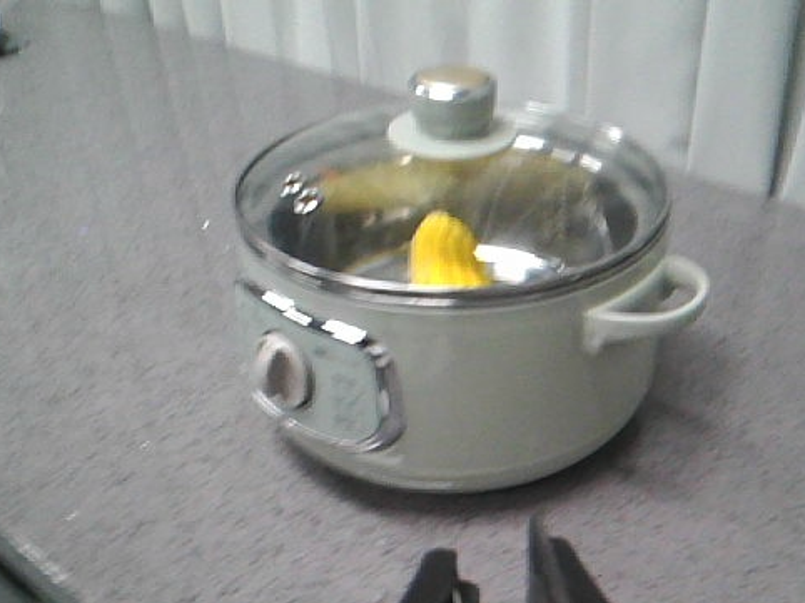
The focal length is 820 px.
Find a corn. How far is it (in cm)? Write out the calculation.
Pixel: (443, 259)
Endpoints: (410, 248), (475, 248)
Apparent size = 475 - 410 = 65 px
Actual size ~ 4.2 cm
Distance from the camera = focal length * actual size / apparent size = 820 * 4.2 / 65 = 53.0 cm
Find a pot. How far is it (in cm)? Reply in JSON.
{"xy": [440, 385], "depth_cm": 38.9}
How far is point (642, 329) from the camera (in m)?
0.383
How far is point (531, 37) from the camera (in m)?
0.826
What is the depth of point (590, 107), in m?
0.826
